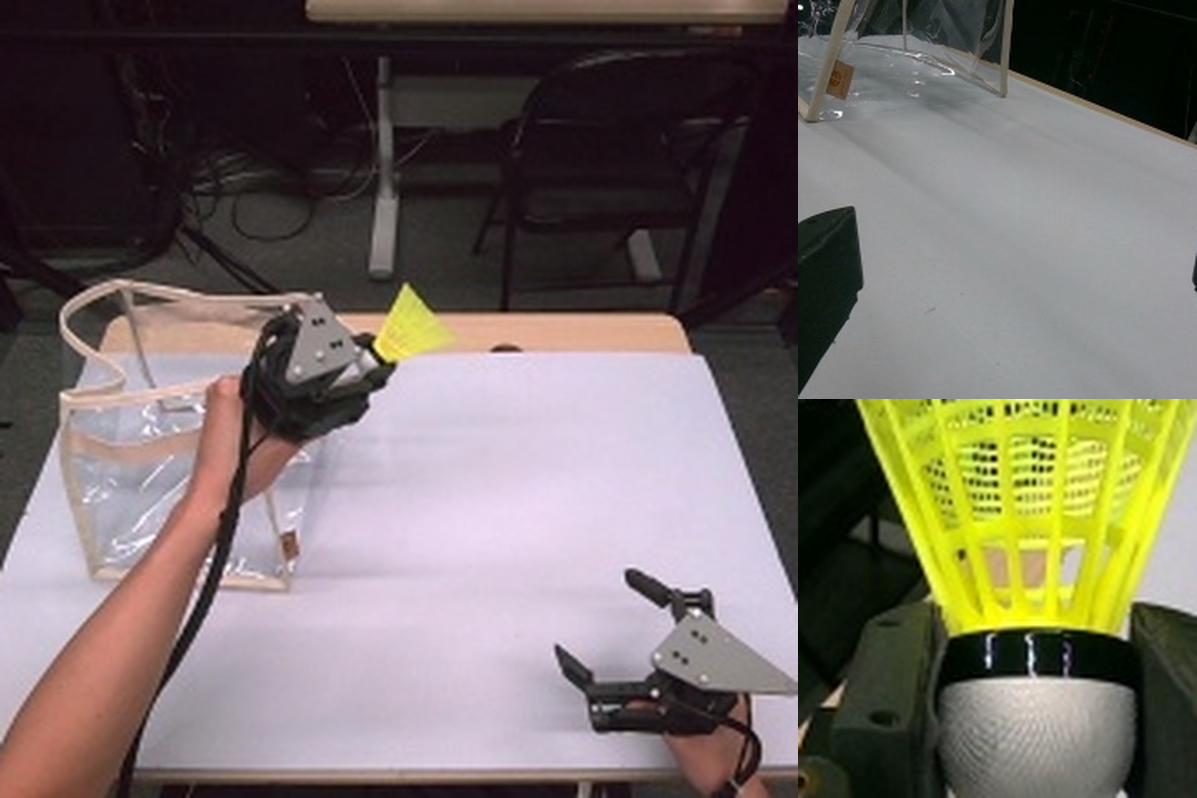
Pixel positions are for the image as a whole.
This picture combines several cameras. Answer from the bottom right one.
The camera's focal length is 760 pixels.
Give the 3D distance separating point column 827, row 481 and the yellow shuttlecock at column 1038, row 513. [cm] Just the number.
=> 114.4
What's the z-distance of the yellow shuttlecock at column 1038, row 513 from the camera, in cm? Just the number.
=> 8.5
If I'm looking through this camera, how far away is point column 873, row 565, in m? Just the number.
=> 1.700
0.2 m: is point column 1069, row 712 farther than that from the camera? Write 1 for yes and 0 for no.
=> 0
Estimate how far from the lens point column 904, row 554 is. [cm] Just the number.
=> 169.4
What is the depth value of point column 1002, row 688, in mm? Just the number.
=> 86
